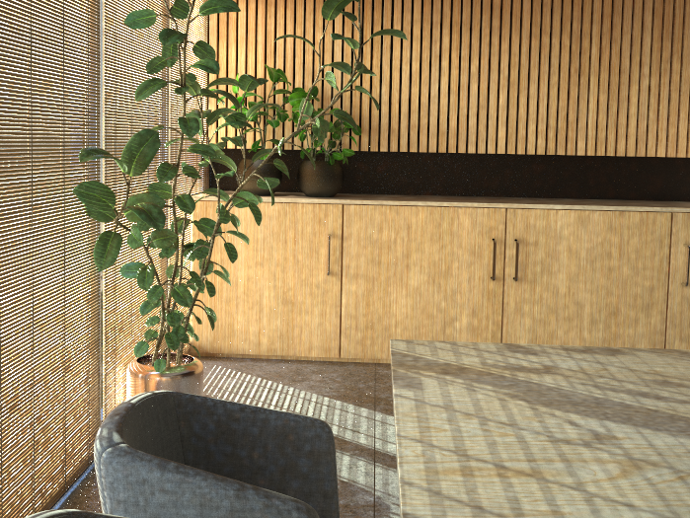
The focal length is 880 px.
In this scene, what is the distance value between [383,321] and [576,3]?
118 inches

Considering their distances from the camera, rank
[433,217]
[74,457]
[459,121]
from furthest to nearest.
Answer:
[459,121], [433,217], [74,457]

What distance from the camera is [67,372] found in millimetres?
4108

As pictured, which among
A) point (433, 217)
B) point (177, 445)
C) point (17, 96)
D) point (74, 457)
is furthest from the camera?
point (433, 217)

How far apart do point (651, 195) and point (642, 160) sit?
0.31 m

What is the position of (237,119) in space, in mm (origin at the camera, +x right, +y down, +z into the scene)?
(-641, -830, 5165)

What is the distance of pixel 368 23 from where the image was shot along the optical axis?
710 cm

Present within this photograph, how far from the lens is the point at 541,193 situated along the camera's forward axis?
744 centimetres

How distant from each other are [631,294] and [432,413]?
4.55 m

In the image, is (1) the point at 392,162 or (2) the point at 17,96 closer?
(2) the point at 17,96

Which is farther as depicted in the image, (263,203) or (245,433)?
(263,203)

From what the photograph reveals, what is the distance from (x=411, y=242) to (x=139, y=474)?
15.3 feet

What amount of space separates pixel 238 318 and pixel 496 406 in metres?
4.37

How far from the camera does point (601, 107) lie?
7.12m

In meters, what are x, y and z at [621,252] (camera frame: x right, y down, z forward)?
(2.07, -0.06, 6.67)

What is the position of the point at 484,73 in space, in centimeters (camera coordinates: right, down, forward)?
(113, -151, 712)

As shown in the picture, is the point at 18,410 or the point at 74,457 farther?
the point at 74,457

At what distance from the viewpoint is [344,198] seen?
6796 millimetres

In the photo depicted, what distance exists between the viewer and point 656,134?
719 centimetres

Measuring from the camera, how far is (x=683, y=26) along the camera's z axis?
7.06m

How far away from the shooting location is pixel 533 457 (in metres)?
2.25

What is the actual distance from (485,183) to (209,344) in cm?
267

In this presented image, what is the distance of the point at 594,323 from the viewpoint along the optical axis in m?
6.75
